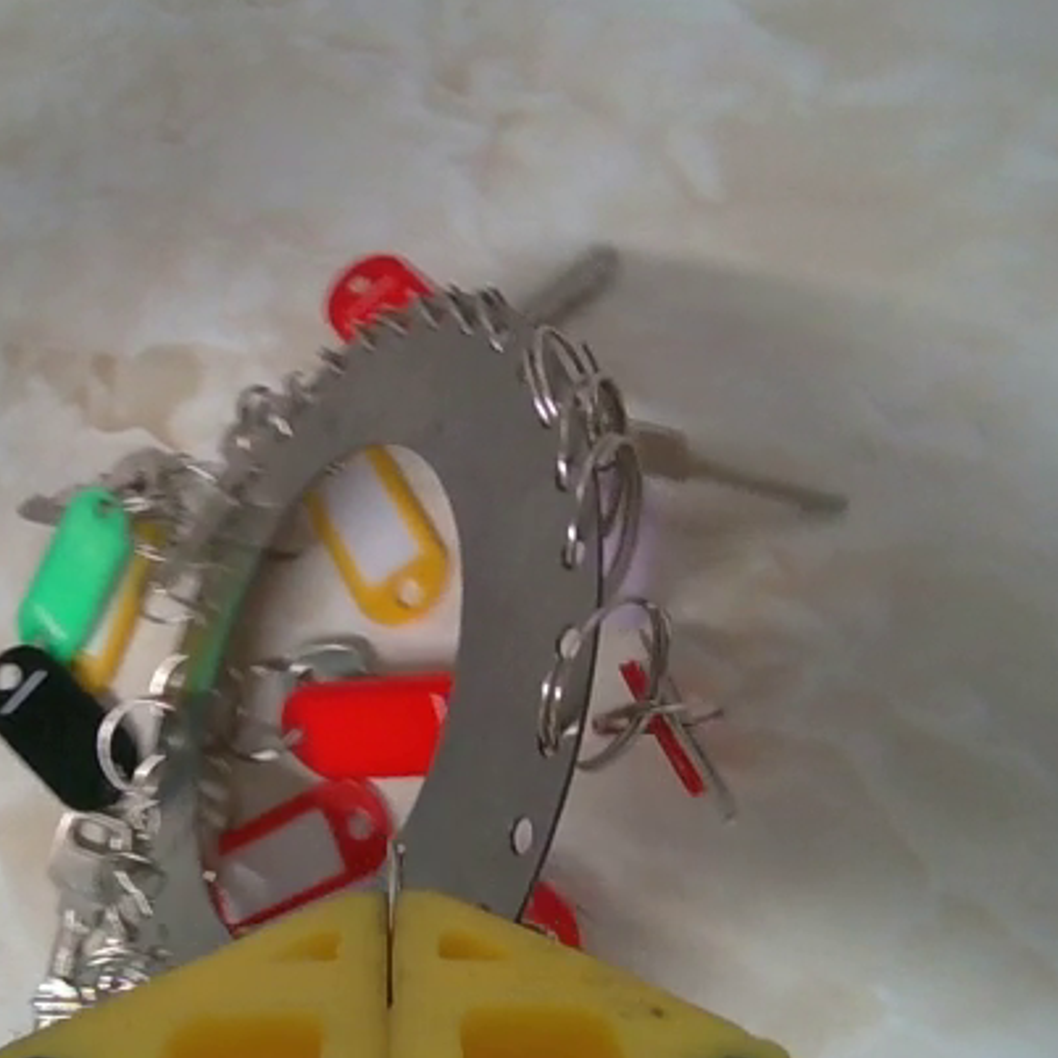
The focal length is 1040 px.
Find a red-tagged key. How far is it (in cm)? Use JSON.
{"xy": [367, 727], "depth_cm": 19.6}
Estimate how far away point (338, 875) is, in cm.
18.2
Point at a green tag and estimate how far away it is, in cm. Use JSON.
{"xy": [90, 546], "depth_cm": 25.2}
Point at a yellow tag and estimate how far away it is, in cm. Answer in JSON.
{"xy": [372, 525], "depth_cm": 22.7}
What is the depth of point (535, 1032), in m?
0.071
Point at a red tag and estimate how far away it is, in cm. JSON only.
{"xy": [377, 282], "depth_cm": 24.2}
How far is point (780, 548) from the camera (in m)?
0.189
